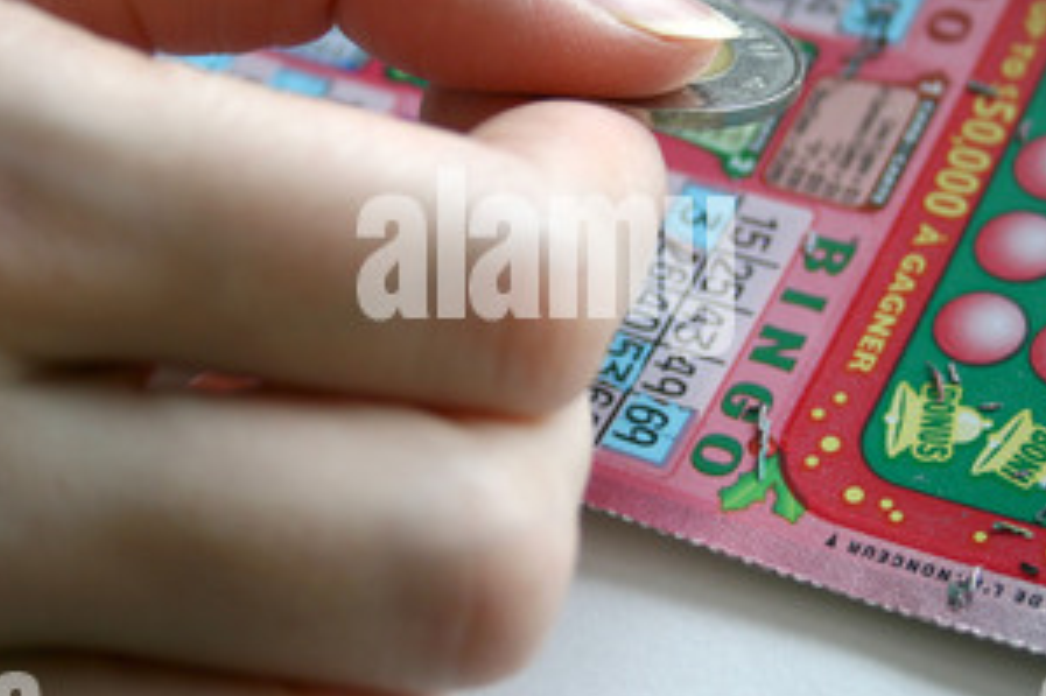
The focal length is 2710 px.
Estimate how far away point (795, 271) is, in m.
0.263
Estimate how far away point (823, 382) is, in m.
0.253
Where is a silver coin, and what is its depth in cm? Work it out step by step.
Pixel: (732, 78)
Opposite edges: (652, 124), (795, 43)
Span in the image = √((795 − 652)² + (124 − 43)²) = 164 px
Real span ≈ 1.5 cm
Depth = focal length × real span / span in the image = 2710 × 1.5 / 164 = 24.8 cm
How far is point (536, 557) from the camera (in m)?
0.210
